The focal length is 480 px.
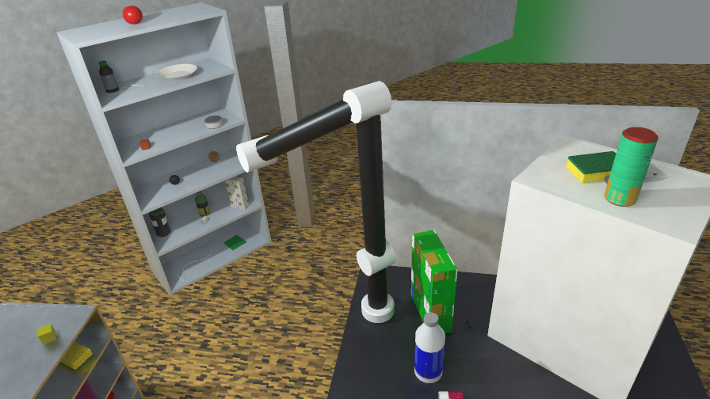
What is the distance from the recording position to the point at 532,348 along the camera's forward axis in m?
1.114

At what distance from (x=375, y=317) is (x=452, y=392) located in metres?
0.270

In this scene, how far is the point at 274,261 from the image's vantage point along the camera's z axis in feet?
8.805

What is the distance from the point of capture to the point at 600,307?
935 millimetres

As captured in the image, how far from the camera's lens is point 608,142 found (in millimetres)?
1253

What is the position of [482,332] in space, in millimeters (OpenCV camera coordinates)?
(322, 334, 1209)

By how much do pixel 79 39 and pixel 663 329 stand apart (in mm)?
2120

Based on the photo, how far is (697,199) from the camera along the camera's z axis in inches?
33.83

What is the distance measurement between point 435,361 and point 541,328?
24.7 cm

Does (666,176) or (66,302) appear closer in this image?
(666,176)

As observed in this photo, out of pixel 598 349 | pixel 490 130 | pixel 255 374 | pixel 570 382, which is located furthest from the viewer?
pixel 255 374

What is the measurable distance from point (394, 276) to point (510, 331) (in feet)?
1.212

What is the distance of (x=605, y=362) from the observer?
988mm

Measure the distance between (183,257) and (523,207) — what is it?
7.314 ft

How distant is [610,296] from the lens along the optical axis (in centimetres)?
90.8

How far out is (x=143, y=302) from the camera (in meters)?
2.481

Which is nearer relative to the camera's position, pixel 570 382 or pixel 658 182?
pixel 658 182

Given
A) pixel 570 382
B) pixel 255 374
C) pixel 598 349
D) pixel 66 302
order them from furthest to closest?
pixel 66 302, pixel 255 374, pixel 570 382, pixel 598 349

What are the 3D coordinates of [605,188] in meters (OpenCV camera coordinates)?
(0.470, -0.020, 0.901)

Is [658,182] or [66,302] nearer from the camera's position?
[658,182]

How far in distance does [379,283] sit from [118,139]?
65.39 inches

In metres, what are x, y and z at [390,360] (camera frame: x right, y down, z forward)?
(0.085, 0.387, 1.154)

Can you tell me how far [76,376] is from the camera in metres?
1.452
